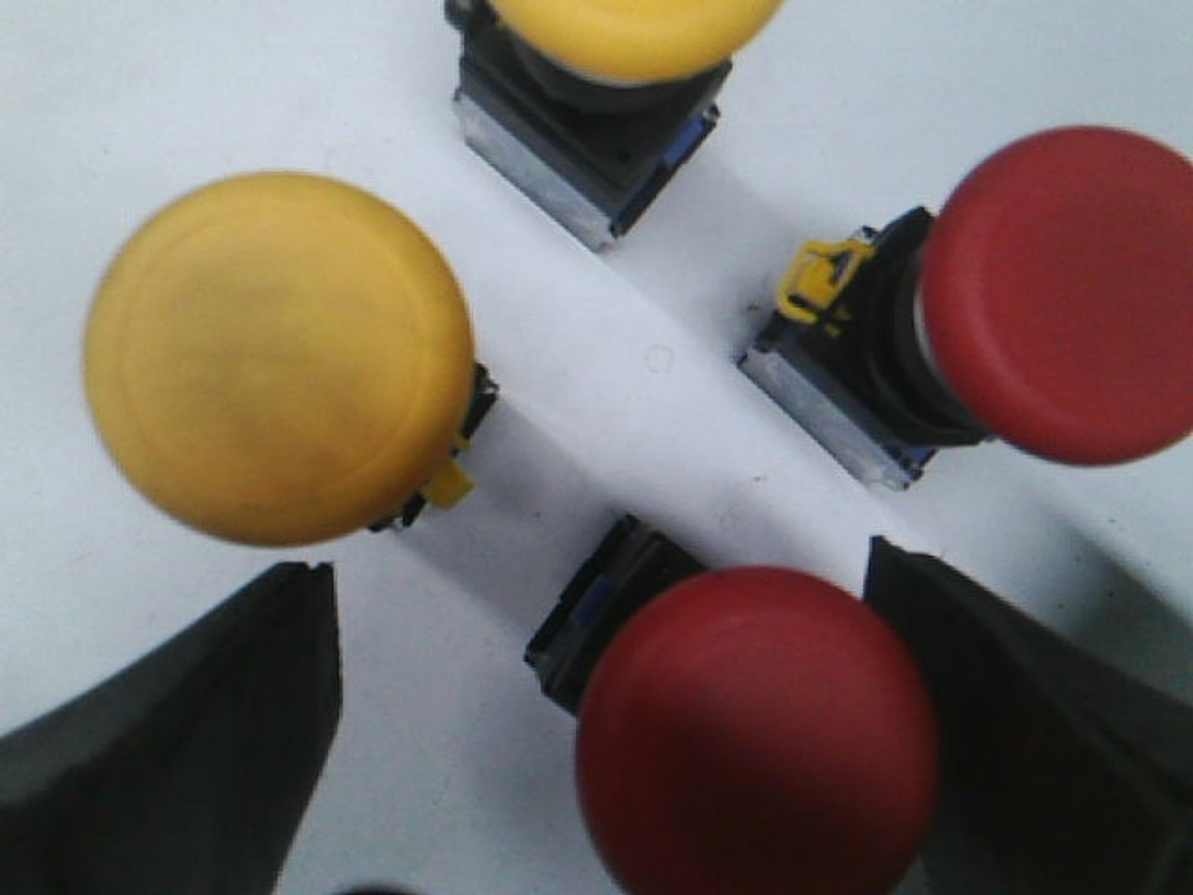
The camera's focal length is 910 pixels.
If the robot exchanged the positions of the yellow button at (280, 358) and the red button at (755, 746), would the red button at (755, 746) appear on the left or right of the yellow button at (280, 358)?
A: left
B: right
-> A: left
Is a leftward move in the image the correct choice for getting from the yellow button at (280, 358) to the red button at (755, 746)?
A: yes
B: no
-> B: no
